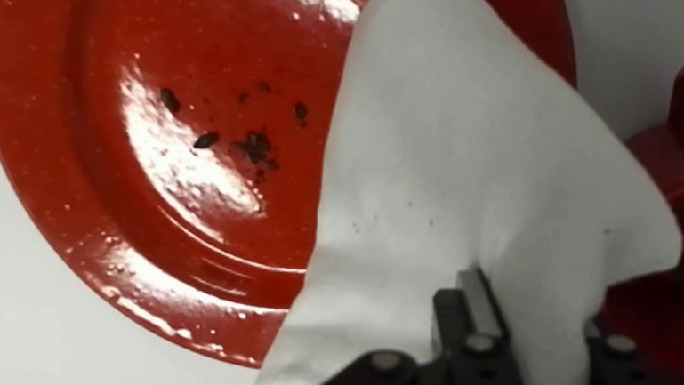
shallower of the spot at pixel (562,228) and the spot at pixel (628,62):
the spot at pixel (562,228)
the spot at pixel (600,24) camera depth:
27.3 cm
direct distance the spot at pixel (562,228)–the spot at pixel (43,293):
34.5 cm
